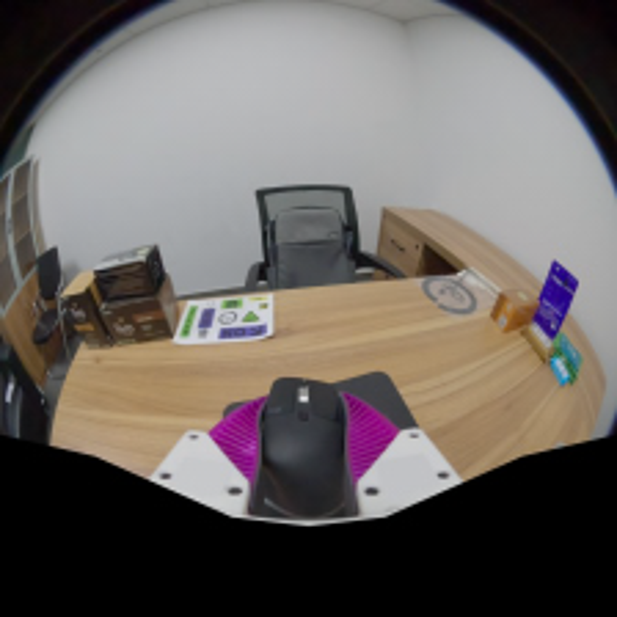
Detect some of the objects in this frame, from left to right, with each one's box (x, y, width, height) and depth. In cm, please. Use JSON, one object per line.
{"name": "black box", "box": [94, 245, 71, 58], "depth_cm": 32.5}
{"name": "brown cardboard box", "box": [102, 275, 74, 69], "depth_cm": 37.0}
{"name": "white sticker sheet", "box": [174, 295, 101, 49], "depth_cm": 45.7}
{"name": "purple sign", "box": [198, 308, 17, 20], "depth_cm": 45.4}
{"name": "black mouse pad", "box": [223, 372, 196, 58], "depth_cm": 33.7}
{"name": "black office chair", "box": [245, 185, 160, 107], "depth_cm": 86.9}
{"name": "wooden cabinet", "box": [377, 209, 83, 69], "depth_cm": 114.8}

